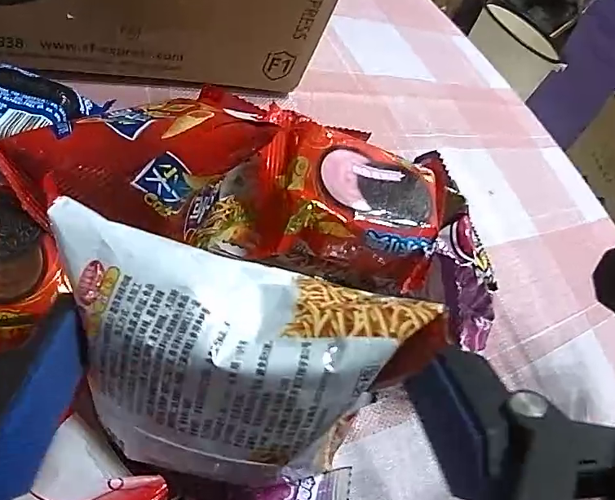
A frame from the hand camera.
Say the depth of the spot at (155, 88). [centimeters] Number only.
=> 30.6
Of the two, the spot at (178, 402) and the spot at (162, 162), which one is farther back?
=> spot at (162, 162)
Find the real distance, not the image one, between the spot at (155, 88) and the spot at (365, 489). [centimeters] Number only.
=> 26.7
